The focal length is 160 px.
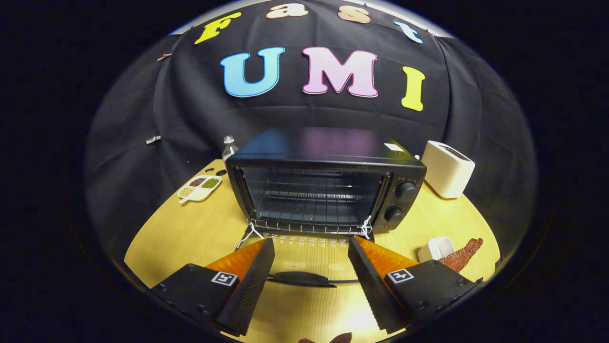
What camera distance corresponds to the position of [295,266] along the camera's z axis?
261 millimetres

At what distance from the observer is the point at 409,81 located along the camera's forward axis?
535 millimetres

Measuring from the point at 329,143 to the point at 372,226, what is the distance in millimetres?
215

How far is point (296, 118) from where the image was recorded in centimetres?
70.9

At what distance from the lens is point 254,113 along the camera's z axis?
2.249 feet

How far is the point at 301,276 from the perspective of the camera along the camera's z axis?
0.240 meters

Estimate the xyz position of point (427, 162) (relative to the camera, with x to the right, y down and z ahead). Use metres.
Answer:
(0.463, -0.070, 0.482)

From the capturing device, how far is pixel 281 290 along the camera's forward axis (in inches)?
8.41

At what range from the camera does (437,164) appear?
0.413 meters

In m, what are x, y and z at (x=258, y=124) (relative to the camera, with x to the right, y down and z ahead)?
(-0.259, -0.311, 0.723)

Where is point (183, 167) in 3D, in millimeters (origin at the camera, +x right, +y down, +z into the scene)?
(-811, -74, 769)

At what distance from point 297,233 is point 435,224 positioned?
0.379 metres

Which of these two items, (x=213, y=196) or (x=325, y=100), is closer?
(x=213, y=196)

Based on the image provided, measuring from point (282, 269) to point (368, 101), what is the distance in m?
0.816

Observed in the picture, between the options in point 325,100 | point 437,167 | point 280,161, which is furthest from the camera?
point 325,100

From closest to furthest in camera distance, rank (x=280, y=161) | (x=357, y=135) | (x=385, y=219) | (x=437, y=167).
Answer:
1. (x=280, y=161)
2. (x=385, y=219)
3. (x=357, y=135)
4. (x=437, y=167)

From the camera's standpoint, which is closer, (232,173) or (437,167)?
(232,173)

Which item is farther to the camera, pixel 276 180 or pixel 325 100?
pixel 325 100

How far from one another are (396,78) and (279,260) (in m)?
0.963

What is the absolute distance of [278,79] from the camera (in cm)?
58.4

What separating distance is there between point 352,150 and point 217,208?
41.7cm

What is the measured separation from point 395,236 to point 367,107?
0.661 meters

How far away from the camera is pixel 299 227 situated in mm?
307
